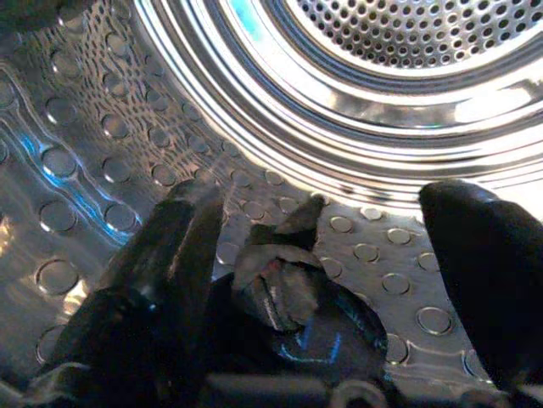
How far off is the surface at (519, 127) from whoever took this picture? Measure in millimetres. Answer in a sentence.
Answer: From where the picture was taken, the surface at (519, 127) is about 353 mm away.
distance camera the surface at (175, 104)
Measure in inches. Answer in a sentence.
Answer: Relative to the camera, the surface at (175, 104) sits at a depth of 15 in.
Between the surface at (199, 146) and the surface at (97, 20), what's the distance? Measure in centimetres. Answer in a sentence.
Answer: The segment joining the surface at (199, 146) and the surface at (97, 20) has a length of 15 cm.
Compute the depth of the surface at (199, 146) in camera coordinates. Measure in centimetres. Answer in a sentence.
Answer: From the viewpoint of this photo, the surface at (199, 146) is 40 cm away.
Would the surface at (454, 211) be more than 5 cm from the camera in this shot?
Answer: yes
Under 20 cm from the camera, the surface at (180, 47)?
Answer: no
